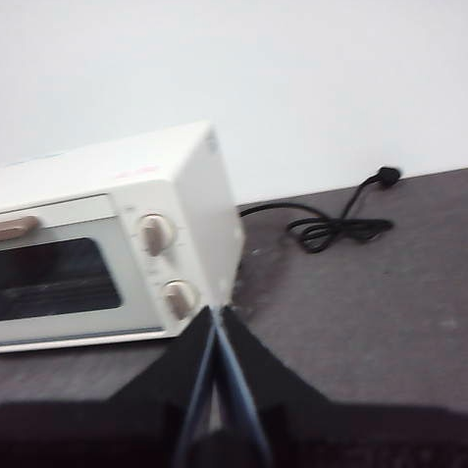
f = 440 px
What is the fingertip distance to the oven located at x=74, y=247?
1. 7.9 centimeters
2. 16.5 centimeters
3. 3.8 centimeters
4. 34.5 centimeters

4

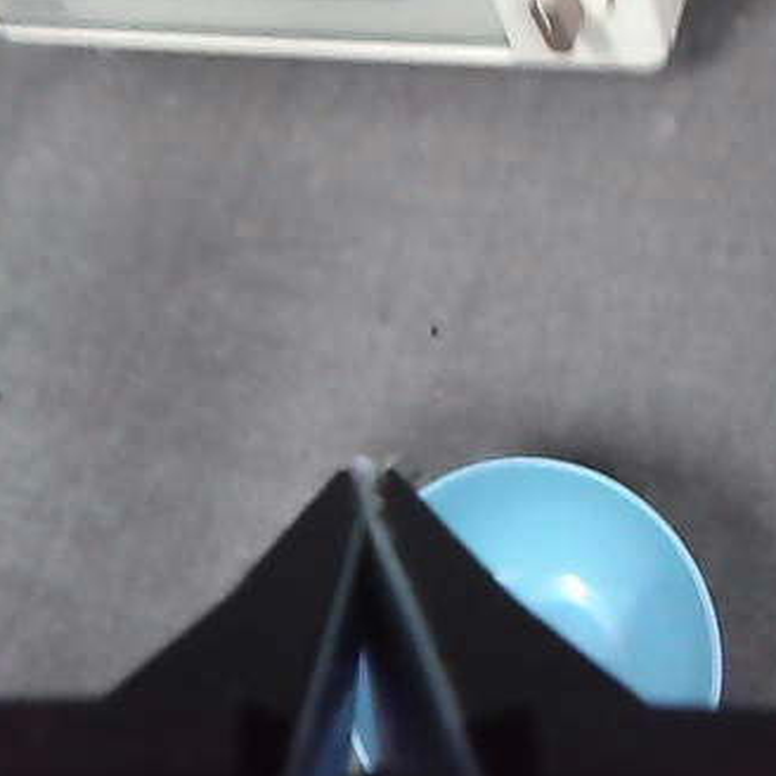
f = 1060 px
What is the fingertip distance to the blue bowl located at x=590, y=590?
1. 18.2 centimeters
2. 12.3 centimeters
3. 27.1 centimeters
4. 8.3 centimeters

3

